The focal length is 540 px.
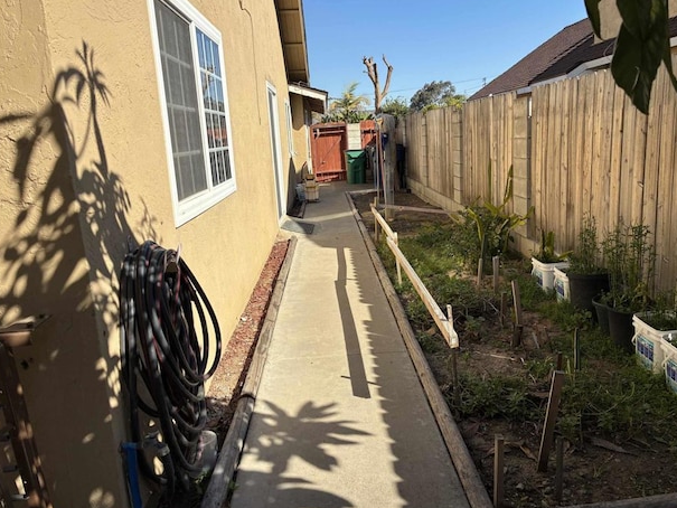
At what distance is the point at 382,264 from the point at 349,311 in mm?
1662

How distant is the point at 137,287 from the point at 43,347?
0.49 metres

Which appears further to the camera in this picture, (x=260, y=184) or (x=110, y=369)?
(x=260, y=184)

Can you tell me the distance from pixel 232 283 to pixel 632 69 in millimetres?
5009

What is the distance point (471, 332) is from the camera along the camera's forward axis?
16.1 feet

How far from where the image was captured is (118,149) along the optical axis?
9.29ft

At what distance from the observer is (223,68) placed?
20.0ft

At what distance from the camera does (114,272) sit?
2.65 m

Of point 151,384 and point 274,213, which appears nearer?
point 151,384

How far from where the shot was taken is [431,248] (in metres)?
8.36

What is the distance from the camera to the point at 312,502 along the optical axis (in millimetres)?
2937

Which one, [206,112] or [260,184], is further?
[260,184]

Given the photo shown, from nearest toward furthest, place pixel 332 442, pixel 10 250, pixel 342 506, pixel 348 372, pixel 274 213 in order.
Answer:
pixel 10 250 → pixel 342 506 → pixel 332 442 → pixel 348 372 → pixel 274 213

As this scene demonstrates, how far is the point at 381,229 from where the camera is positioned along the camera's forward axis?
9509 mm

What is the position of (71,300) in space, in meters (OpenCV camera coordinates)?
(-1.16, 0.20, 2.35)

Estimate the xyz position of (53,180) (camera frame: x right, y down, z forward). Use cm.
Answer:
(-120, -31, 227)

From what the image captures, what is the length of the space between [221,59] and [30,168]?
13.7 feet

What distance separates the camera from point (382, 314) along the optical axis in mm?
5849

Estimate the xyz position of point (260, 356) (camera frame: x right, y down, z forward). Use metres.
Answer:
(-0.68, 0.89, 4.73)

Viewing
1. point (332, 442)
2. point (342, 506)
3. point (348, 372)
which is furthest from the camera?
point (348, 372)

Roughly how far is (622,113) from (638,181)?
66 centimetres

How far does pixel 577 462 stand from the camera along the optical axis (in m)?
3.07

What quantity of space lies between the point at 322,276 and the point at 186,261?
12.5 feet
